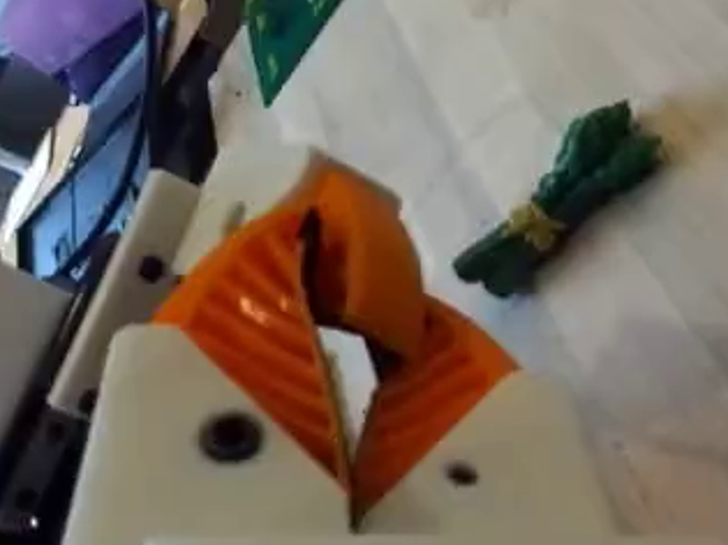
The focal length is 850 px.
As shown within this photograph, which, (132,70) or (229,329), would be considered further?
(132,70)

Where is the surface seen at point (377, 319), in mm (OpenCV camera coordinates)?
(3, 10, 176)

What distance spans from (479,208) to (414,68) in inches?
5.48

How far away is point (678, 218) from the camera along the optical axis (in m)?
0.323

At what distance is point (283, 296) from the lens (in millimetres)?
174

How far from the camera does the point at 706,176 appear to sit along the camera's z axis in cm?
31.9

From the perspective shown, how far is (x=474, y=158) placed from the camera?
17.33 inches

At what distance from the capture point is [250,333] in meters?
0.168

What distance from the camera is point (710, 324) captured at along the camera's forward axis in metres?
0.299

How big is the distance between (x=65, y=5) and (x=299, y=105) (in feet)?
3.404

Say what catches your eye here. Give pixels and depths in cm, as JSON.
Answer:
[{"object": "green vegetable", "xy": [560, 192], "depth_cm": 35.3}]

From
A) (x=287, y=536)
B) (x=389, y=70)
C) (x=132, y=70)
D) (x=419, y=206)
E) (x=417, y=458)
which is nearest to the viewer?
(x=287, y=536)

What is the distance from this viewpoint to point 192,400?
5.97 inches

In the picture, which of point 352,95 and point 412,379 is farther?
point 352,95

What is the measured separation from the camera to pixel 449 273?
0.428 m

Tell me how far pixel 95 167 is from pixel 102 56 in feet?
2.582

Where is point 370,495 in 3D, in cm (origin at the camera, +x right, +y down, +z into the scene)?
(0.1, 3.6, 14.1)
